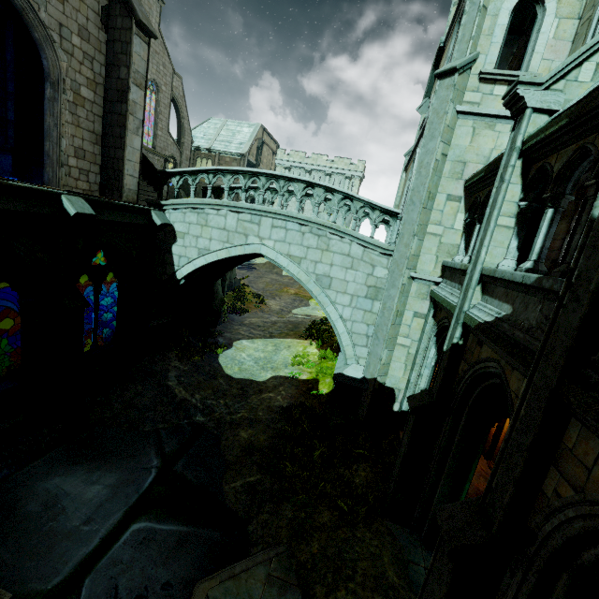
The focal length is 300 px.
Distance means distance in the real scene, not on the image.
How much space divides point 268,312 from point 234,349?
27.6 feet

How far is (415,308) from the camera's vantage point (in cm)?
962

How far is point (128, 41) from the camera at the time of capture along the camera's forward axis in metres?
10.4

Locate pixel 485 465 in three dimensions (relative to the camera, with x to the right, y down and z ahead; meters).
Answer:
(5.85, 5.23, 9.44)

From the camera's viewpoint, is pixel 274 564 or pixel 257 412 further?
pixel 257 412

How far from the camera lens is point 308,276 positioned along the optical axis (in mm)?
10422

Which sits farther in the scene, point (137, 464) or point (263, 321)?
point (263, 321)

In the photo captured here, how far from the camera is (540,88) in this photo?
5.18 m

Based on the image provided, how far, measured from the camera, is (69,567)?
17.9ft

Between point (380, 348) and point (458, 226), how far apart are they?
4.41 meters

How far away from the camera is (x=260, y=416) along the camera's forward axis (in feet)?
34.3

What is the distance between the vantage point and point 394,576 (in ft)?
18.8

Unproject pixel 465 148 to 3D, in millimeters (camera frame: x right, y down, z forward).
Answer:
(4763, -4333, 8586)

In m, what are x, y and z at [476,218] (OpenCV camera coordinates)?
(4.62, -2.11, 7.80)

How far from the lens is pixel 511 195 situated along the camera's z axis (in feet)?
18.4

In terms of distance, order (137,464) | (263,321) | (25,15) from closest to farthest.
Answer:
(137,464) < (25,15) < (263,321)

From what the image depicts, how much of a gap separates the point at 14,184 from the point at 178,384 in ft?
23.8

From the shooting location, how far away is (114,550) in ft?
19.2

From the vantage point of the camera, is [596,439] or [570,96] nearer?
[596,439]

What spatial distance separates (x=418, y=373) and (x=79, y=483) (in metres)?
9.46

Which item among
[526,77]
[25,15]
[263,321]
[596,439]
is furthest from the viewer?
[263,321]

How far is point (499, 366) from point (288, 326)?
1552 centimetres

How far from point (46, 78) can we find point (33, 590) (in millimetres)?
12987
